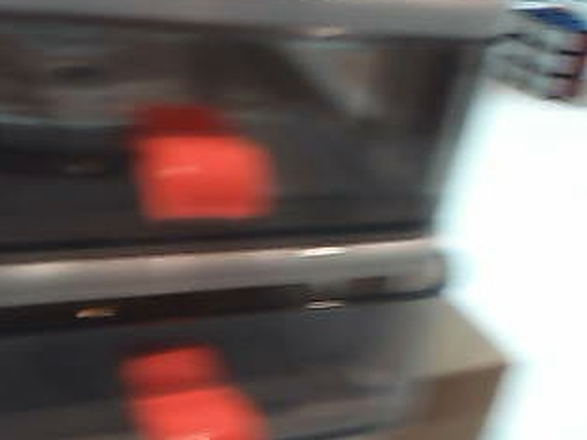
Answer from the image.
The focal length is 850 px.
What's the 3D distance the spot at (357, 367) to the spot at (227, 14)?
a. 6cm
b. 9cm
b
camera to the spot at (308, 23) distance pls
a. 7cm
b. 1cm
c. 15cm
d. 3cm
c
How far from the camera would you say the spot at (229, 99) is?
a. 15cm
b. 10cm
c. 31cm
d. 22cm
a
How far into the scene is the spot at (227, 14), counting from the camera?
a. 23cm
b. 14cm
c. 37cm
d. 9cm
b
